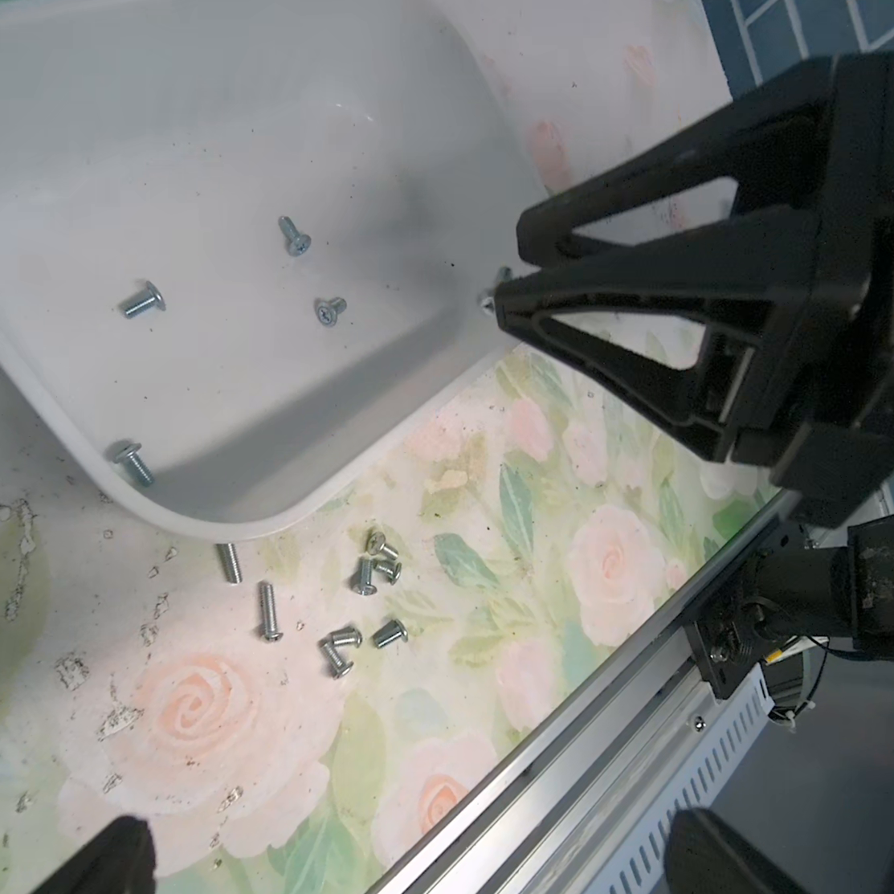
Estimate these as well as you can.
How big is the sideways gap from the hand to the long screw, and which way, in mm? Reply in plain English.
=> Roughly 64 millimeters left for the long screw.
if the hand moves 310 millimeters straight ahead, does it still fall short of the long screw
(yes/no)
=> No.
